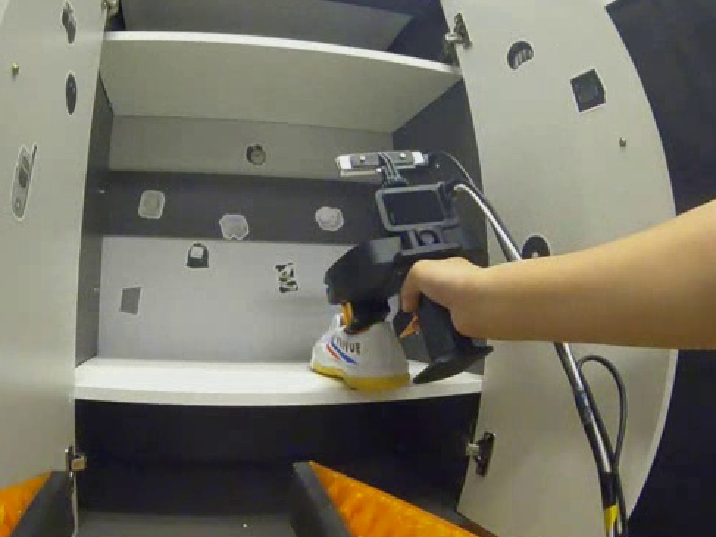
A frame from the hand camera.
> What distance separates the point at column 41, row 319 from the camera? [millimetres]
That's 293 millimetres.
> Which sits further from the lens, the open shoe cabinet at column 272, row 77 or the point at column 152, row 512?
That's the open shoe cabinet at column 272, row 77.
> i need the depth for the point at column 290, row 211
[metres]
The point at column 290, row 211 sits about 0.786 metres away.
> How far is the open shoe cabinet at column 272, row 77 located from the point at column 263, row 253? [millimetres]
They're about 323 millimetres apart.
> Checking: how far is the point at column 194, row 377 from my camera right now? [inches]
The depth is 21.0 inches.
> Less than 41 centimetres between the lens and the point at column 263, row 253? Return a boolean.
false
